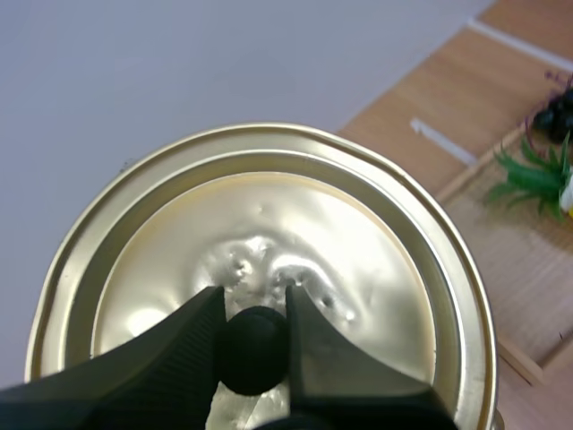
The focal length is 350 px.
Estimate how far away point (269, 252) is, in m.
0.150
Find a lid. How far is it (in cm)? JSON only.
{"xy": [255, 210], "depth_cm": 15.3}
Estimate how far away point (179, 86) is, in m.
0.386
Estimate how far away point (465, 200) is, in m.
0.342
